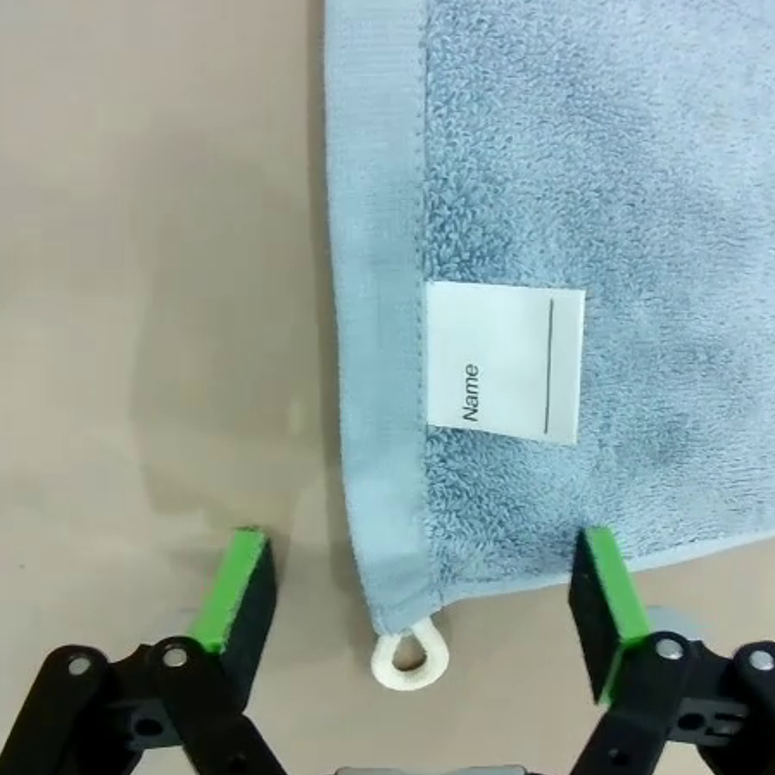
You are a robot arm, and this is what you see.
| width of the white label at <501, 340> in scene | 31 mm |
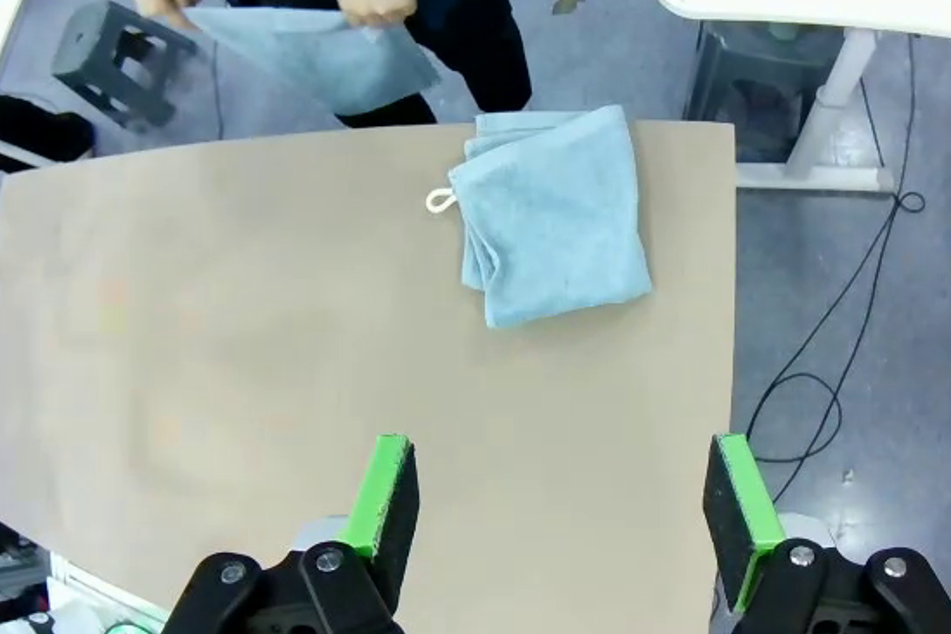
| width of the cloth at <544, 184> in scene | 163 mm |
